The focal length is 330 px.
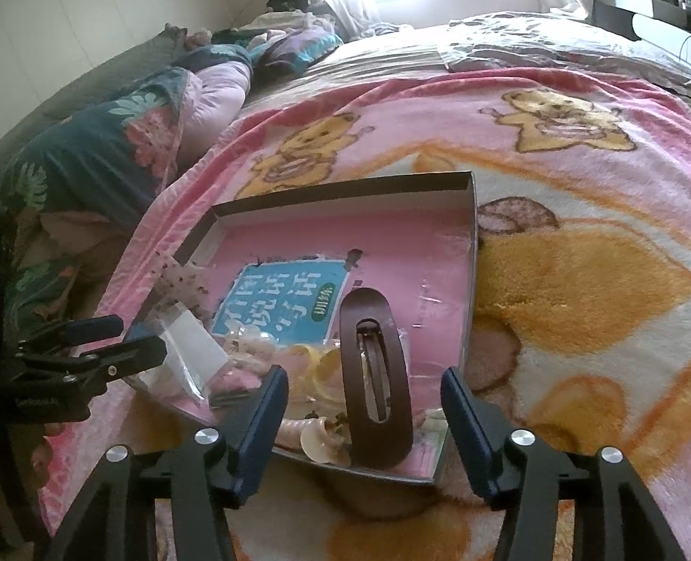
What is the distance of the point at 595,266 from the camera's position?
0.182 m

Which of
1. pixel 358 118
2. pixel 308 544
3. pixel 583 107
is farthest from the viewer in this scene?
pixel 358 118

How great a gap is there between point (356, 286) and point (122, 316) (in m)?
0.355

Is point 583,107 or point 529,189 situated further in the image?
point 583,107

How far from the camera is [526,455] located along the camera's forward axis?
61 millimetres

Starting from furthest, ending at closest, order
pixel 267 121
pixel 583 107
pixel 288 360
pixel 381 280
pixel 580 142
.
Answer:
1. pixel 267 121
2. pixel 583 107
3. pixel 580 142
4. pixel 381 280
5. pixel 288 360

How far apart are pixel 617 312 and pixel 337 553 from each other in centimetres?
22.6

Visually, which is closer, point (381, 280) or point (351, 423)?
point (351, 423)

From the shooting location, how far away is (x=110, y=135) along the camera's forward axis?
1.369 feet

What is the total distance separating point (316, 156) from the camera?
1.431 ft

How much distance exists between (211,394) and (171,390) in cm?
6.0

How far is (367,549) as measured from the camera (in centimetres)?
12.7

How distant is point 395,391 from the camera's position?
0.505 feet

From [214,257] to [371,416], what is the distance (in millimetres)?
283

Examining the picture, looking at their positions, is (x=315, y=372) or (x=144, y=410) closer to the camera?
(x=315, y=372)

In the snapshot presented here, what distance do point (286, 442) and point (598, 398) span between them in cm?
18.3

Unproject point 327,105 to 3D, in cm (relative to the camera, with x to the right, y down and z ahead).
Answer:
(-3.8, -33.1, 54.8)

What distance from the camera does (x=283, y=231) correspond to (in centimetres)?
33.4

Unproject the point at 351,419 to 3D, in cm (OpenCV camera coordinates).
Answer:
(0.2, 6.9, 15.1)

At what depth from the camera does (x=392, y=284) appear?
0.776 ft

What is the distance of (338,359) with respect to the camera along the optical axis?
185 millimetres

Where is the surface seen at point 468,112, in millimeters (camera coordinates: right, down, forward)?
(166, -235, 382)

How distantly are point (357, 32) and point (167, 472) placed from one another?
263.7cm
